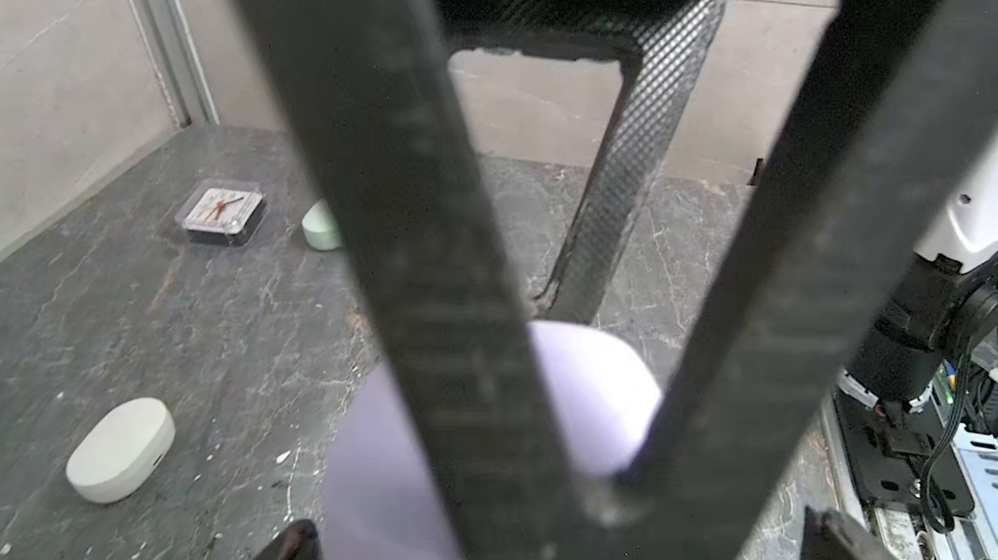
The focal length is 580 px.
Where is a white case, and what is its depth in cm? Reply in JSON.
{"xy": [119, 449], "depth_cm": 35.2}
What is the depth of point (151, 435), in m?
0.36
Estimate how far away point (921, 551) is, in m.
0.36
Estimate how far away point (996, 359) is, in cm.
47.3
